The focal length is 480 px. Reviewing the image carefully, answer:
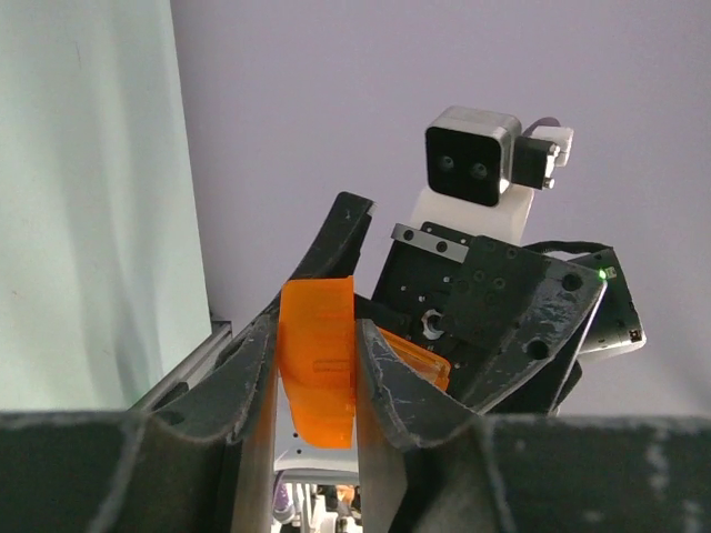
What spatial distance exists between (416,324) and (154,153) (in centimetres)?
50.8

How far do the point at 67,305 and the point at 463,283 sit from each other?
387 millimetres

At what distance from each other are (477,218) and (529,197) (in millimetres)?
27

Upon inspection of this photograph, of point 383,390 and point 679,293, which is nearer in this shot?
point 383,390

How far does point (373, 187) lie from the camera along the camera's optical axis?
78.6cm

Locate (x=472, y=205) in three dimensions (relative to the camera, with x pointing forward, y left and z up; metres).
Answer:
(0.257, -0.061, 0.032)

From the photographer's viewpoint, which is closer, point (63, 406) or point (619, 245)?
point (63, 406)

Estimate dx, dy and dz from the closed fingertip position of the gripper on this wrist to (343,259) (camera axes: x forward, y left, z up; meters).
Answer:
(0.099, -0.004, 0.023)

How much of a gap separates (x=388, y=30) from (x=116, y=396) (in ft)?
2.074

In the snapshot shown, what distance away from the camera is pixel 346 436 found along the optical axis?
160 millimetres

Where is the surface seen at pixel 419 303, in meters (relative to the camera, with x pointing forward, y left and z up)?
(0.256, -0.033, -0.020)

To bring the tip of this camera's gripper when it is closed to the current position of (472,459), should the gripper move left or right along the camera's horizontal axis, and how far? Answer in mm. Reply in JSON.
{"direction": "right", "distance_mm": 20}

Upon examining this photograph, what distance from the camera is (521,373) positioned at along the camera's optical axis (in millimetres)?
188

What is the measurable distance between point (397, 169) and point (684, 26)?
0.442 meters

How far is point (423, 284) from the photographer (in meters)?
0.257

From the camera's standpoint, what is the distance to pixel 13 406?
37.0 centimetres

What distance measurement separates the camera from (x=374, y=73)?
0.745 metres

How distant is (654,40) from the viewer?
27.60 inches

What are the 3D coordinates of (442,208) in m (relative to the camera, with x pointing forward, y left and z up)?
(0.264, -0.047, 0.032)

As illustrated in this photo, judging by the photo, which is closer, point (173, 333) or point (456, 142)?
point (456, 142)

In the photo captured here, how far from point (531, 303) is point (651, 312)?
2.354ft

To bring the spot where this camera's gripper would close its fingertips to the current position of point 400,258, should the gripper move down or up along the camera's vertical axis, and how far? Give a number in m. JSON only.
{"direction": "up", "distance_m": 0.024}

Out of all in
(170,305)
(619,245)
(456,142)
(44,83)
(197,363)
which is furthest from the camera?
(619,245)

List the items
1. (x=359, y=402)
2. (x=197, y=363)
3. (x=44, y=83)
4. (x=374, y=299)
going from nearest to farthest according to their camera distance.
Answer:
(x=359, y=402)
(x=374, y=299)
(x=44, y=83)
(x=197, y=363)

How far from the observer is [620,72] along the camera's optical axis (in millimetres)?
715

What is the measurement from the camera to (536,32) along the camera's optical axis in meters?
0.712

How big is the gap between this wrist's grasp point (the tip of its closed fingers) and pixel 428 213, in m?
0.138
